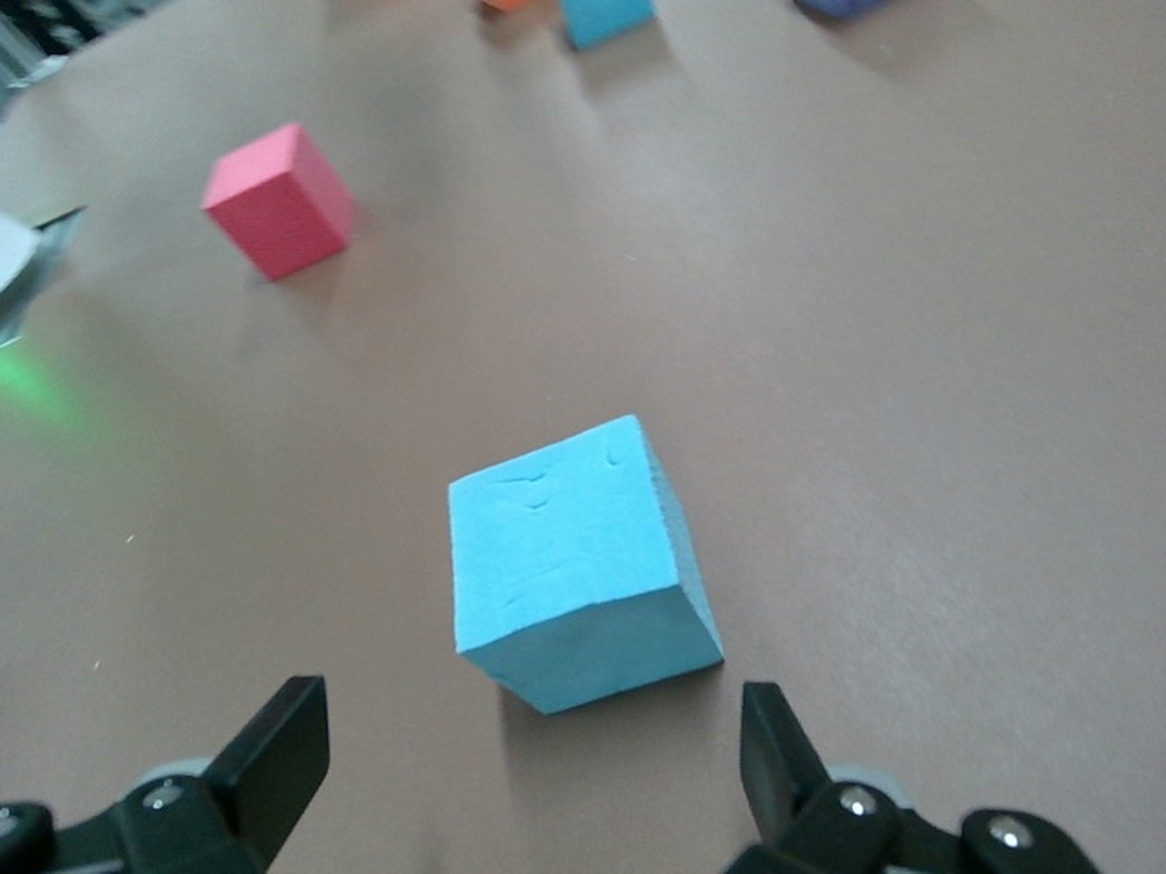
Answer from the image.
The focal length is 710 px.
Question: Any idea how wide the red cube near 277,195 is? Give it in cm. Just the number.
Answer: 8.0

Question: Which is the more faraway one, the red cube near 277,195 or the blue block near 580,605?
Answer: red cube

